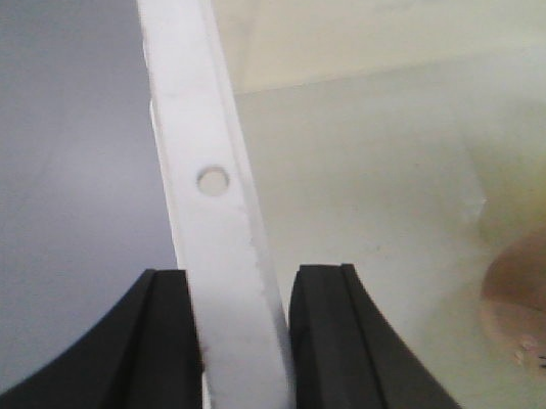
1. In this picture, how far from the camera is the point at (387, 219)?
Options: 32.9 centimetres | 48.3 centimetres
32.9 centimetres
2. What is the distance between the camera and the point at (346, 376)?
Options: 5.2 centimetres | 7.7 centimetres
7.7 centimetres
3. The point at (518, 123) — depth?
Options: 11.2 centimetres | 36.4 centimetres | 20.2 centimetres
36.4 centimetres
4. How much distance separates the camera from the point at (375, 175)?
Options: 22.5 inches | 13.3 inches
13.3 inches
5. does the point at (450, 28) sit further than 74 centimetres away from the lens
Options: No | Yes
No
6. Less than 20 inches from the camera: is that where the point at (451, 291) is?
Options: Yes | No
Yes
